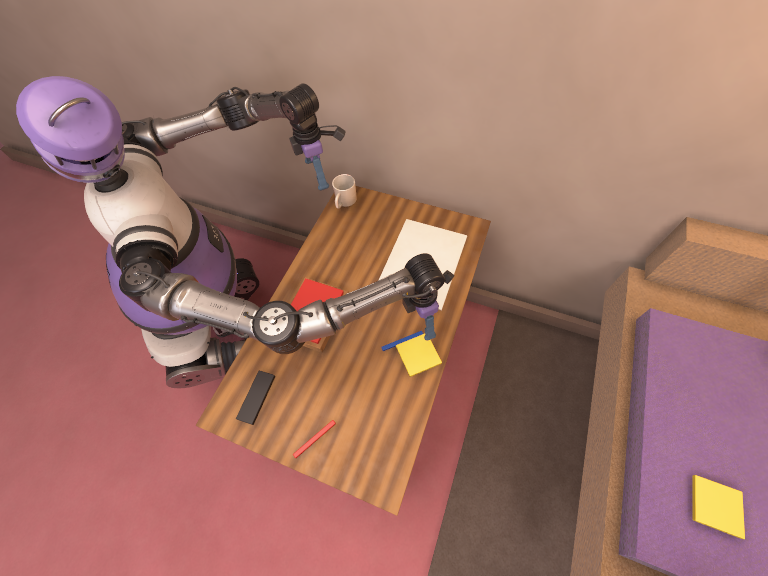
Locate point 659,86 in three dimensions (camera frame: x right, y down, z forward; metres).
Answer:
(0.634, -0.464, 0.885)

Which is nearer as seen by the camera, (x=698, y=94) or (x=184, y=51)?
(x=698, y=94)

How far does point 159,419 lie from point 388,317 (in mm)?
1211

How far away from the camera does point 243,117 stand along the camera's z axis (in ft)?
3.561

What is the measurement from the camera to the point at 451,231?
1315mm

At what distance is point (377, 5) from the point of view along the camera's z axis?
96.3cm

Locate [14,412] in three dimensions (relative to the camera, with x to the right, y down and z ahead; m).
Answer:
(-1.647, 0.555, 1.714)

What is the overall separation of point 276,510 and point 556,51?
1.734 metres

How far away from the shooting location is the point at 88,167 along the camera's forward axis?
761 millimetres

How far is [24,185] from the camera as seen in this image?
7.976 feet

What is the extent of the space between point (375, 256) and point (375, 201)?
243mm

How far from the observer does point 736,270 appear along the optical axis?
111.9 centimetres

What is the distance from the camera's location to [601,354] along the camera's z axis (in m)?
1.312

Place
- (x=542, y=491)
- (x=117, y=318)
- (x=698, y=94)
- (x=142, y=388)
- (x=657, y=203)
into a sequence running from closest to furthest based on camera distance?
(x=698, y=94)
(x=657, y=203)
(x=542, y=491)
(x=142, y=388)
(x=117, y=318)

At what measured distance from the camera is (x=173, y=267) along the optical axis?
40.06 inches

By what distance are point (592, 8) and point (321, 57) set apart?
713mm

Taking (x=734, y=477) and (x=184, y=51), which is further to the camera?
(x=184, y=51)

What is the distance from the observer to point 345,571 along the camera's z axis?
138.0cm

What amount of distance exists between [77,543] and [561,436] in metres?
1.922

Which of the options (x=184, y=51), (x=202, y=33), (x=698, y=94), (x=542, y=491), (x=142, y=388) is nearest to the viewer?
(x=698, y=94)

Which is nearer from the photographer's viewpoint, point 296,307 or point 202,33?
point 296,307

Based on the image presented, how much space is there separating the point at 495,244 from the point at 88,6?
1666mm

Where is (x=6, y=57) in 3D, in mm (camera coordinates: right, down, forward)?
(-1683, -1028, 1715)
